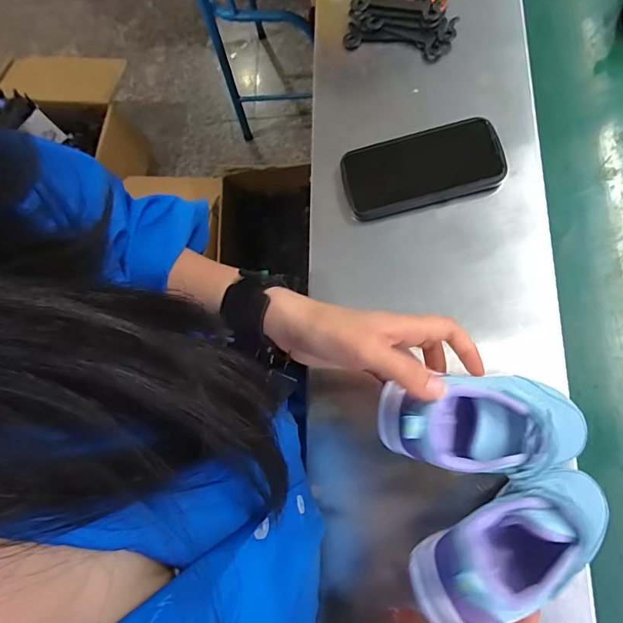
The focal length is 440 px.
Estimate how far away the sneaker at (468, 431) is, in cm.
32.5
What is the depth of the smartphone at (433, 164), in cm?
46.8
